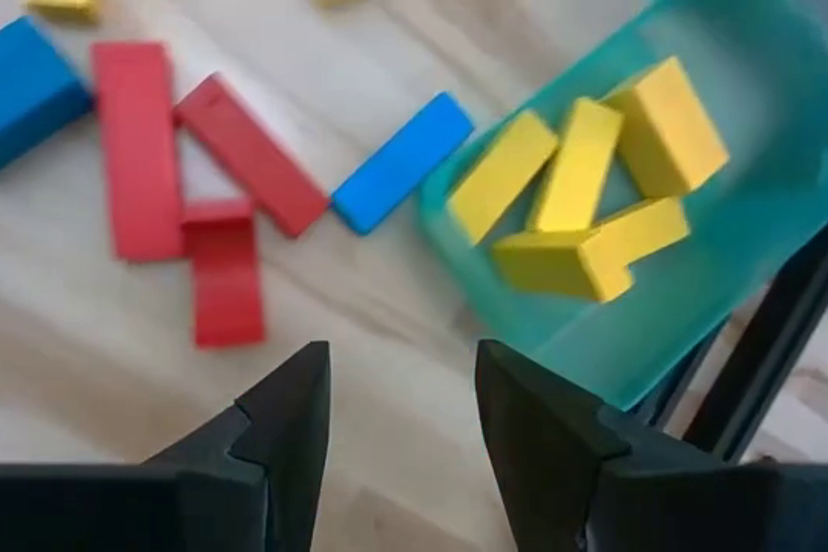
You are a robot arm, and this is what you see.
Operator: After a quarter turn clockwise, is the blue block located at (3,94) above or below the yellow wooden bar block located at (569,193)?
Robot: above
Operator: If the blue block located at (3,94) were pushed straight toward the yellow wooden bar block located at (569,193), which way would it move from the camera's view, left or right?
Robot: right
